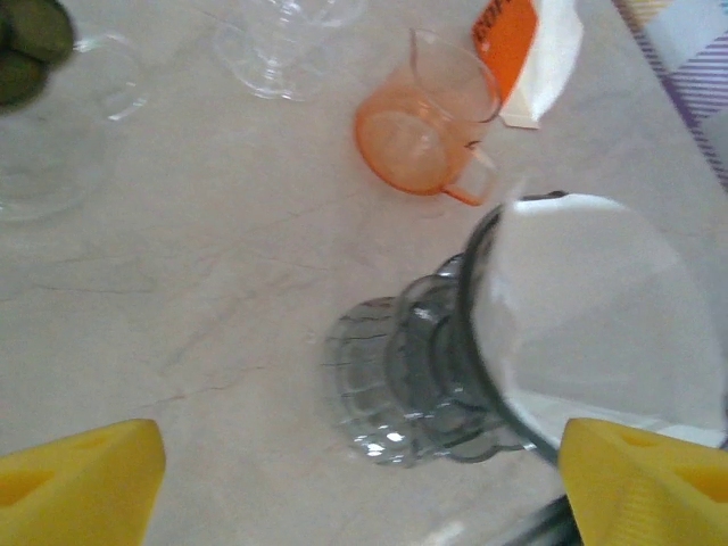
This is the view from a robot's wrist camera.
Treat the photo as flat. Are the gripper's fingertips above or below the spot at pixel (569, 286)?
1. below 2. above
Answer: 1
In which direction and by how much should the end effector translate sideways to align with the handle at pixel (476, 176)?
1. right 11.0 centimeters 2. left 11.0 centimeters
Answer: 1
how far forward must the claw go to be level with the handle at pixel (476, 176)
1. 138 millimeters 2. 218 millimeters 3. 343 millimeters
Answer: 3
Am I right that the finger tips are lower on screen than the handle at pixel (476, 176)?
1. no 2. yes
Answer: 2
